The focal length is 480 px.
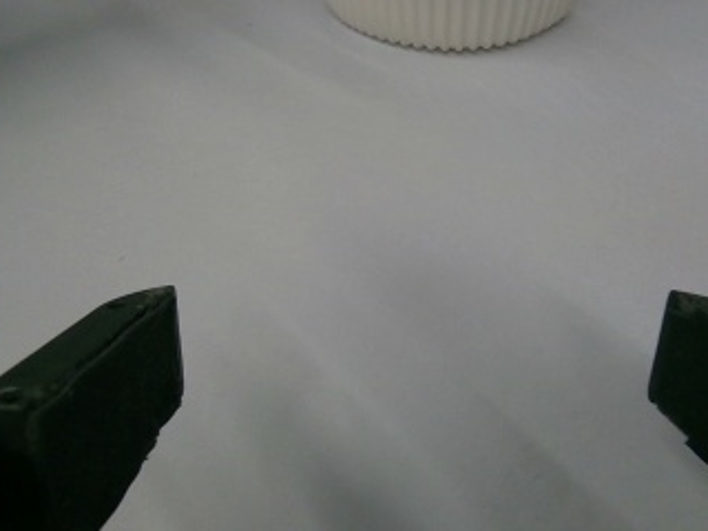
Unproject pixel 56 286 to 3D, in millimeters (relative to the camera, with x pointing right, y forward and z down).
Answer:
(-106, 174, 7)

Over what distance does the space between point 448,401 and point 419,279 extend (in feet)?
0.138

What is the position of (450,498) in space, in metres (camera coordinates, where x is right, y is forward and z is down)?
(0.023, 0.113, 0.055)

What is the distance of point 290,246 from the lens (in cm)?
17.2

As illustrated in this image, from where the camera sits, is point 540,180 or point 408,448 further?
point 540,180

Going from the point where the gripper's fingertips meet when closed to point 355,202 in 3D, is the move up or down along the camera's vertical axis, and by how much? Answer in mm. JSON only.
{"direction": "up", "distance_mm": 30}

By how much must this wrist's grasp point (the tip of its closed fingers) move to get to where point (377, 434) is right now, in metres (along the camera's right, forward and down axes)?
(-0.006, 0.013, 0.038)

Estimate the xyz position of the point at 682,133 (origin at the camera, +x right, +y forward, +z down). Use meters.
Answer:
(0.130, 0.185, -0.052)

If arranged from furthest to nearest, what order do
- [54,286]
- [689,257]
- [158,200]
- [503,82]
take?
[503,82]
[158,200]
[54,286]
[689,257]

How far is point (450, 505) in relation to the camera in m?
0.112

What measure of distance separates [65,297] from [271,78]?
5.72 inches

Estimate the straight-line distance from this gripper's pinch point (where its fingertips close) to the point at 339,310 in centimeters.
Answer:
4.3

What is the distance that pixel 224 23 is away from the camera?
298 mm

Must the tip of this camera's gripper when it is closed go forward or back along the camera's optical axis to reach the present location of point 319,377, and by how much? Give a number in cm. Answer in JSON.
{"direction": "forward", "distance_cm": 2.6}

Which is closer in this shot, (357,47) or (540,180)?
(540,180)

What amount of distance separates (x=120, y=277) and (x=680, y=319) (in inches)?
6.56

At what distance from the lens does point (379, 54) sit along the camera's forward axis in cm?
25.0

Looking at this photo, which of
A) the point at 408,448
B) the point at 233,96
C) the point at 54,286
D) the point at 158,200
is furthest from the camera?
the point at 233,96

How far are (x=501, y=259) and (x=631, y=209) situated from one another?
5.2 cm

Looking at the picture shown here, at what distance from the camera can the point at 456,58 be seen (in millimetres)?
239

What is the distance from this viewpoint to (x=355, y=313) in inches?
5.92

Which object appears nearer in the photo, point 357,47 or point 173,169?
point 173,169

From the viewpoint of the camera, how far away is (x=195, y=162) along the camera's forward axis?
210 mm

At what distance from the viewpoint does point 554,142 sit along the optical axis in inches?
7.50

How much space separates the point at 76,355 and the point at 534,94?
0.689 feet

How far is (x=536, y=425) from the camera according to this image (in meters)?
0.121

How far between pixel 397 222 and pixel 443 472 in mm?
87
